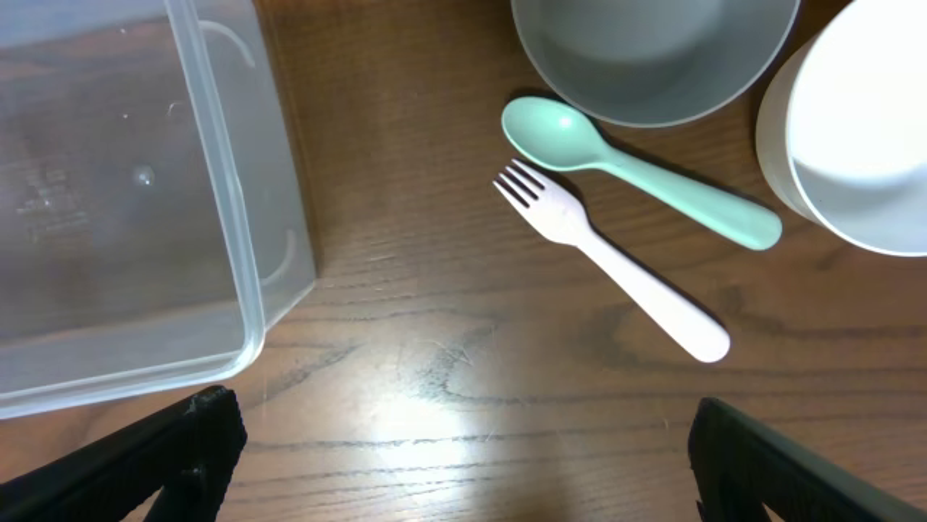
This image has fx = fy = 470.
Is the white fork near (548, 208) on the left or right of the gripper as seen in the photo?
right

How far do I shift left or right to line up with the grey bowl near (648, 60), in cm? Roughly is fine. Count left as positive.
-10

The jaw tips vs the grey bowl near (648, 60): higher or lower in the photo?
Lower.

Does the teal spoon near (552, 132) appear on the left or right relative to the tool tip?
right

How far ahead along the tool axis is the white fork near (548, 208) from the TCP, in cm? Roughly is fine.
17

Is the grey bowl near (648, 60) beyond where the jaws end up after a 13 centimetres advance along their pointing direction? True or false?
True.

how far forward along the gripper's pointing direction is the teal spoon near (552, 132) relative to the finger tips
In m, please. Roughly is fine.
0.17

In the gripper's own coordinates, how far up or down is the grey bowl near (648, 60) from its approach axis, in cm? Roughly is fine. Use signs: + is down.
-6

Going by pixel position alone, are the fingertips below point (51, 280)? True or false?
True.

